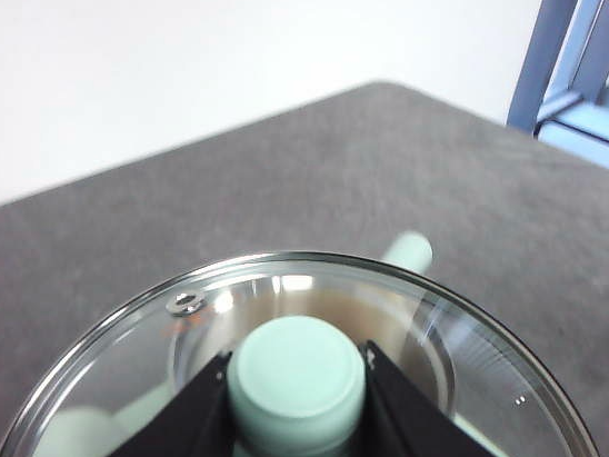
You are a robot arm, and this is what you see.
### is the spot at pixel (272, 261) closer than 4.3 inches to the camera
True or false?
False.

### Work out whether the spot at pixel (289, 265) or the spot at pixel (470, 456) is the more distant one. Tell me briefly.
Looks like the spot at pixel (289, 265).

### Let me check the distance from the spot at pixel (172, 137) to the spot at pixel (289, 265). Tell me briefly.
roughly 22.8 inches

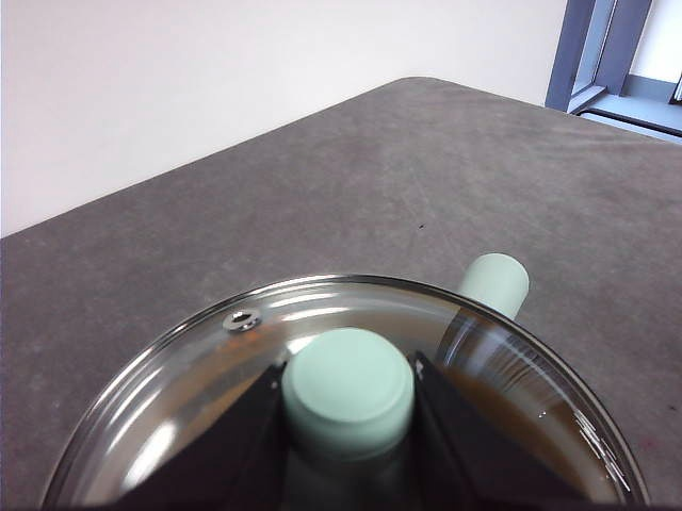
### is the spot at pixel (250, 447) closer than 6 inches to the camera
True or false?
True.

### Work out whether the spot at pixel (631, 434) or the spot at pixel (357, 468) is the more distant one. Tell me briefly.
Looks like the spot at pixel (631, 434).

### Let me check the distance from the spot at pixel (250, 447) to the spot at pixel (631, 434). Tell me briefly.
roughly 12.1 inches

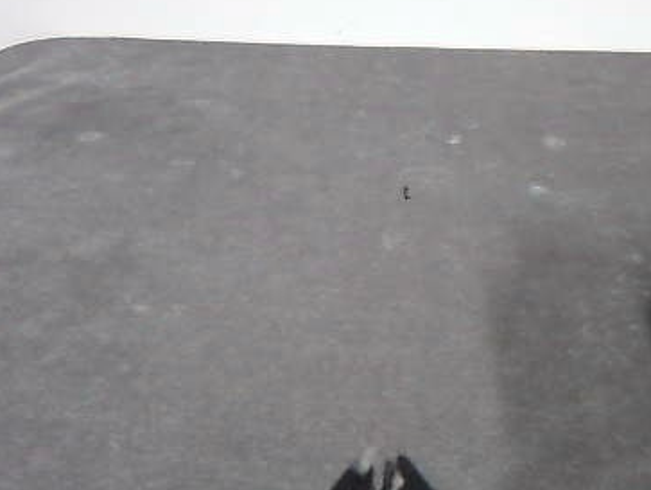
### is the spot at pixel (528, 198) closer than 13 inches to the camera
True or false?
False.

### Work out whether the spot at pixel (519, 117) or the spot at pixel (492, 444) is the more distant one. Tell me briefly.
Looks like the spot at pixel (519, 117).

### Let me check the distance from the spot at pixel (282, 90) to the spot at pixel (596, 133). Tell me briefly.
roughly 9.1 inches

